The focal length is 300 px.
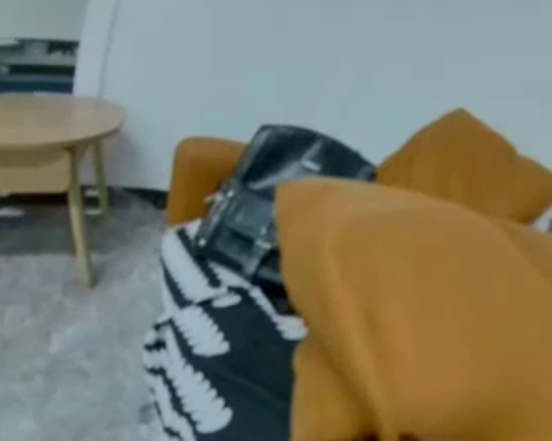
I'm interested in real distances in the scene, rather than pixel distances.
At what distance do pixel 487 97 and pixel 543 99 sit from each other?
0.16 meters

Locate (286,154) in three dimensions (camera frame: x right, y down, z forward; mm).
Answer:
(17, -123, 574)

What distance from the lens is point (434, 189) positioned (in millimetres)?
533

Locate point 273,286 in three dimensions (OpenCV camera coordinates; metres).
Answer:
(-0.008, 0.109, 0.501)

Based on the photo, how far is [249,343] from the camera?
1.358ft

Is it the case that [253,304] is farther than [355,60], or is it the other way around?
[355,60]

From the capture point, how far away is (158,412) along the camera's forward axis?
41.4cm

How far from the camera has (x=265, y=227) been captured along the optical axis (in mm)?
527

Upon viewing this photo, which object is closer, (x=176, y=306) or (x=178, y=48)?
(x=176, y=306)

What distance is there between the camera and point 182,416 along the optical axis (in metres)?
0.35

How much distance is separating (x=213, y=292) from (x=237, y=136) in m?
0.90

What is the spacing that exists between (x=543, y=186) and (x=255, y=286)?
1.951ft

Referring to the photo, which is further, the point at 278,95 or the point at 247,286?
the point at 278,95

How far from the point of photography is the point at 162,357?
52.5 centimetres

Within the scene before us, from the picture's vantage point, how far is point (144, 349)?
0.53 meters

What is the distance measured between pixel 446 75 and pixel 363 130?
0.38 metres

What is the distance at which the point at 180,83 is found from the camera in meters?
1.14
